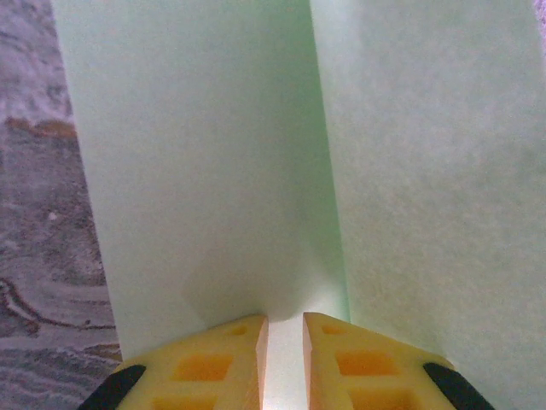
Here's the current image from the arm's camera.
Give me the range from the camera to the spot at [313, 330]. That's 7.7 centimeters.
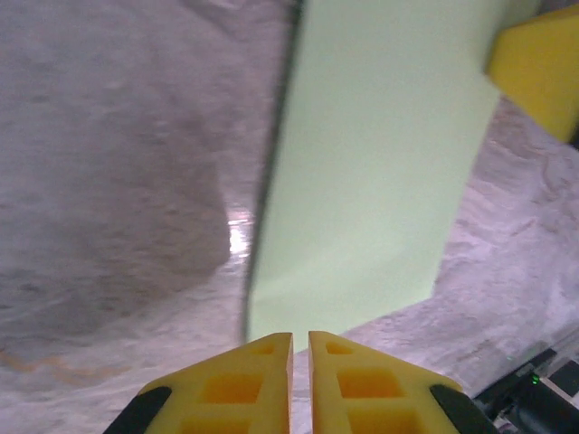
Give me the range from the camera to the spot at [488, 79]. That's 12.5 centimeters.
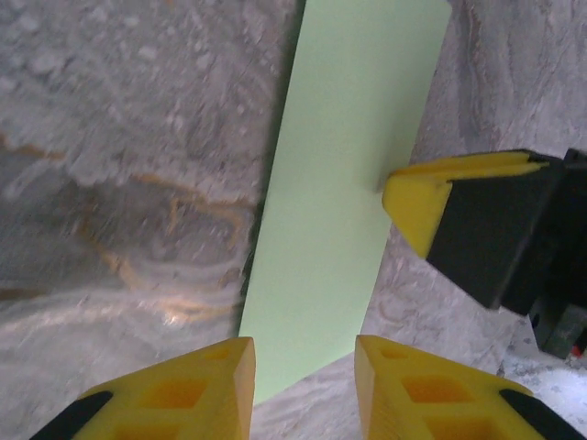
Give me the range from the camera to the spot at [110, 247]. That's 10.1 centimeters.
